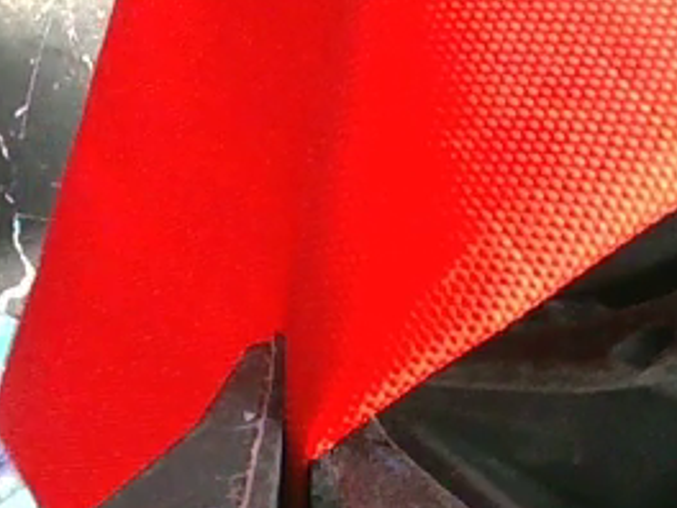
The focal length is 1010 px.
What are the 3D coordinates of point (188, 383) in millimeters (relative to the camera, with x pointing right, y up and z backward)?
(-24, -20, -159)

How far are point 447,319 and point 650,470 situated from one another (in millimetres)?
68

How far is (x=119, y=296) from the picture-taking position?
0.170 metres

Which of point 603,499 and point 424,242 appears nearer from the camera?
point 424,242

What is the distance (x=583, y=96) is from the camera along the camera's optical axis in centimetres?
10.0

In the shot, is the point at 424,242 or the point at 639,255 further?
the point at 639,255

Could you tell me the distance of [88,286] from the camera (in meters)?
0.175

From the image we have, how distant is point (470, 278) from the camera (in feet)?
0.327

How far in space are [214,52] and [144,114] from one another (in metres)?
0.020

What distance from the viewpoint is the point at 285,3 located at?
138mm

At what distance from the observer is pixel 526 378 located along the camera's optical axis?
14.9cm

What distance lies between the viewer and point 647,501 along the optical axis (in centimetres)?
15.4

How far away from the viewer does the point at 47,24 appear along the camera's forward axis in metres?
0.296

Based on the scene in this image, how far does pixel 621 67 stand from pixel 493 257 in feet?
0.074

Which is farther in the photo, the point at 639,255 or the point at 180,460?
the point at 639,255

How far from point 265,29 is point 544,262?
62 mm

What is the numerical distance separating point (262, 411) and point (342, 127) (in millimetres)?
34

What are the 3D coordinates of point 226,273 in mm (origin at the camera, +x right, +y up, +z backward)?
(-17, -3, -151)

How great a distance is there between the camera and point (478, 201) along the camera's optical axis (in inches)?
3.96

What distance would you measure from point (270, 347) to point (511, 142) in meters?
0.051

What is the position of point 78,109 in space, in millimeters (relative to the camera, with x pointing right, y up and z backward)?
(-79, 44, -304)
